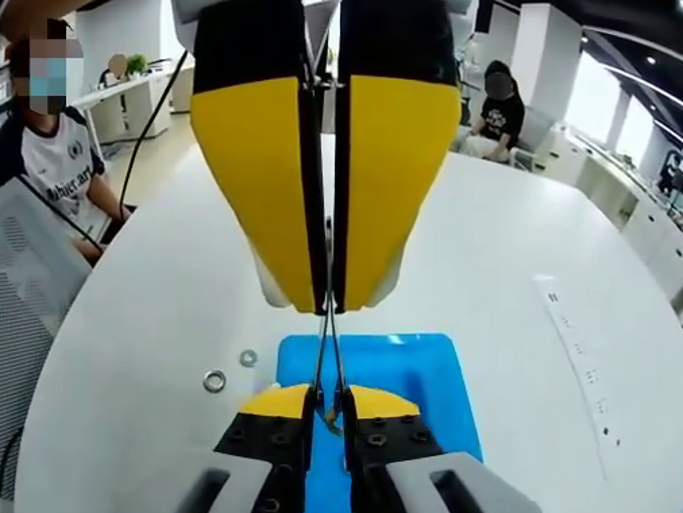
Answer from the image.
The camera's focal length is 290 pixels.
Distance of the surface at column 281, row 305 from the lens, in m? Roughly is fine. 0.06 meters
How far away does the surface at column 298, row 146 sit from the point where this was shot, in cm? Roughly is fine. 5 centimeters
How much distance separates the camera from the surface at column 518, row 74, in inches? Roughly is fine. 110 inches
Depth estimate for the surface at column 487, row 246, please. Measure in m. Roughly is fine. 0.37 meters
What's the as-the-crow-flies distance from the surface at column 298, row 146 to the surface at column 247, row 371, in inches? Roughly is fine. 8 inches
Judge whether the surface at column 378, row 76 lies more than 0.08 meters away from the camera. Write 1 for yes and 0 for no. 0
